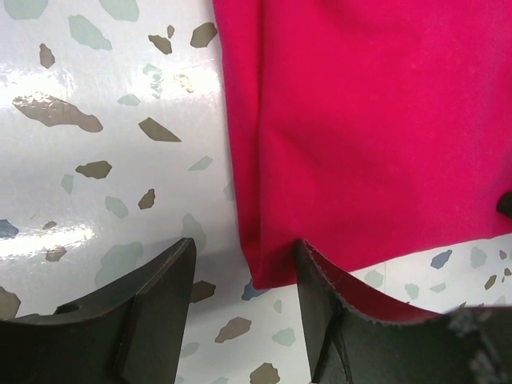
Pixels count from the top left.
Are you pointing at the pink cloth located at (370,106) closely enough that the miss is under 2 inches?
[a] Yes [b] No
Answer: b
